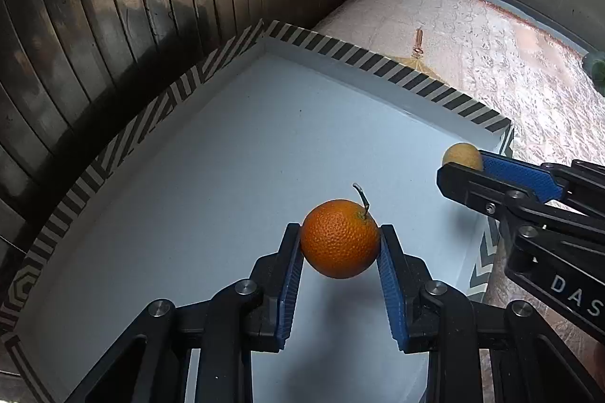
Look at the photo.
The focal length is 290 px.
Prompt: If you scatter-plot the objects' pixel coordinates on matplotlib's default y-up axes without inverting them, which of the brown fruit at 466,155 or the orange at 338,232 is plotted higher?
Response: The orange.

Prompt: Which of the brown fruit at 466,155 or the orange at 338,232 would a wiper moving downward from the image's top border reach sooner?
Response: The brown fruit.

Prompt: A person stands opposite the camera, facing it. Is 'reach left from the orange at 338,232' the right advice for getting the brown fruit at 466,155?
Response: Yes.

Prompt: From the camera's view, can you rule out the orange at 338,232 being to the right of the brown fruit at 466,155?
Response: Yes.

